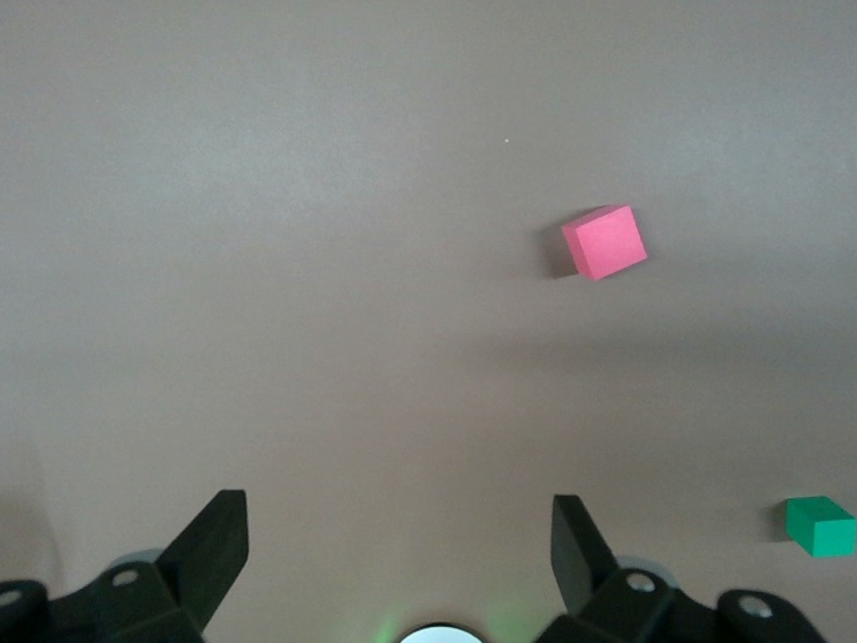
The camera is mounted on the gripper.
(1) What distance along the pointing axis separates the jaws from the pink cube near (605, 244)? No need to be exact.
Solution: 0.38 metres
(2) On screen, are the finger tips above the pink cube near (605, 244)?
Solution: nope
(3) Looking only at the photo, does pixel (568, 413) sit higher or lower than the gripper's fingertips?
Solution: higher
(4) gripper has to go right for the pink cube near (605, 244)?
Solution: yep
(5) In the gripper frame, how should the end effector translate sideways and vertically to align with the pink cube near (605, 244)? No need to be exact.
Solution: right by 0.19 metres, up by 0.11 metres
